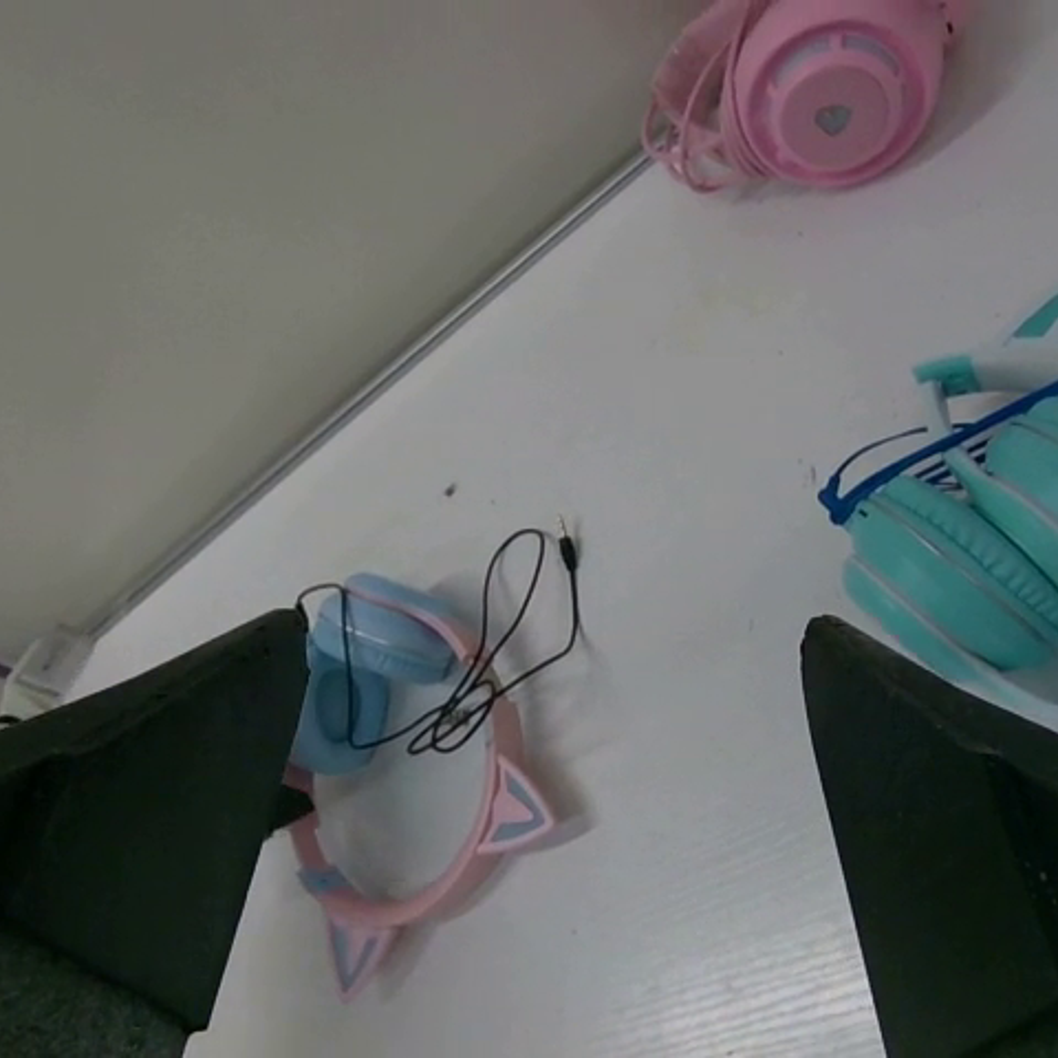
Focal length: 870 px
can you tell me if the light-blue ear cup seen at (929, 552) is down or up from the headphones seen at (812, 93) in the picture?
down
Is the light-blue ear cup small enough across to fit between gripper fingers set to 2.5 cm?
no
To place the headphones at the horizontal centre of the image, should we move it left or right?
left
